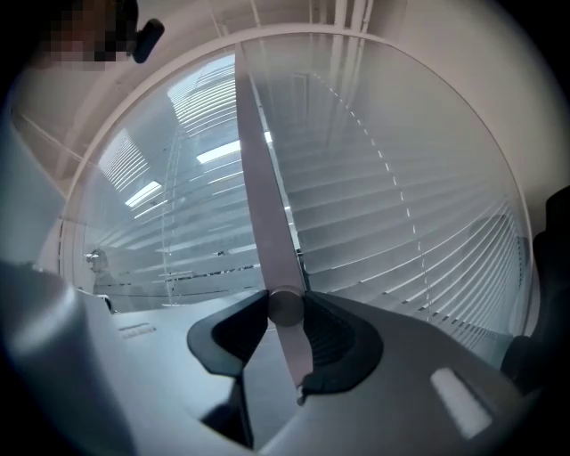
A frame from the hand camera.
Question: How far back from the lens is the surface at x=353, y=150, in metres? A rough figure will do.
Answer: 0.16 metres

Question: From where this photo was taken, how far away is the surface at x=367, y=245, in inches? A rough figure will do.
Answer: 5 inches

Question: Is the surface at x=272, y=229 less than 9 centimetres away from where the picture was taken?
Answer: no

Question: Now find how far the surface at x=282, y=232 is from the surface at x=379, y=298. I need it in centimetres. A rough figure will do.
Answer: 13 centimetres

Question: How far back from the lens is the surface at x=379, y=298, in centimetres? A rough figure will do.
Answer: 12 centimetres

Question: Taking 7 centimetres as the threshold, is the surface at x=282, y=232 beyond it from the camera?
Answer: yes

